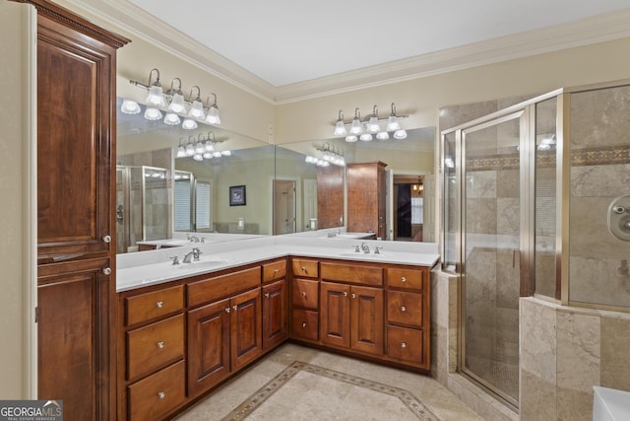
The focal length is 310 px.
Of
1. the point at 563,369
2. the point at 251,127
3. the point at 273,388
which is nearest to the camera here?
the point at 563,369

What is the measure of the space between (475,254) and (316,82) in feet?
7.40

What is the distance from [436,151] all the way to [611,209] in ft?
4.22

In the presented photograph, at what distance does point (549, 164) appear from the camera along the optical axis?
1676mm

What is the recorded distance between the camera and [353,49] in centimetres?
266

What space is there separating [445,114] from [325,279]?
5.86 feet

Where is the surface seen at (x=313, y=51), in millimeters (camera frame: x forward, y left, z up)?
(2689, 13, 1375)

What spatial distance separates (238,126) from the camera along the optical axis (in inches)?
123

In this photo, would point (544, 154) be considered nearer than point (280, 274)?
Yes

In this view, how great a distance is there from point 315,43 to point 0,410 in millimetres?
2749

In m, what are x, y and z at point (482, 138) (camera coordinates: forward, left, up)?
(2.32, -1.26, 0.54)

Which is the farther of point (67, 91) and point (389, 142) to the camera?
point (389, 142)

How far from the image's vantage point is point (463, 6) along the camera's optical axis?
6.82 ft

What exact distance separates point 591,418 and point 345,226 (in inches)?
85.6

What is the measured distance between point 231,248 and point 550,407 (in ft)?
8.26

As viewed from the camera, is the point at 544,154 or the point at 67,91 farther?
the point at 544,154

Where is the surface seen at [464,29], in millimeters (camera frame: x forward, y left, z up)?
(2340, -1126, 1367)

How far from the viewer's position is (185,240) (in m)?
2.55

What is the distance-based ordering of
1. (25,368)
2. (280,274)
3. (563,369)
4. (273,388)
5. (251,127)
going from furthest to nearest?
(251,127), (280,274), (273,388), (563,369), (25,368)

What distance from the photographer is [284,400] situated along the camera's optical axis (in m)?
2.06

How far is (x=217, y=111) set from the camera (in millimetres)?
2764

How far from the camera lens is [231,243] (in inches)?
117

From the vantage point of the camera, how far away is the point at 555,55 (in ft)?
7.75
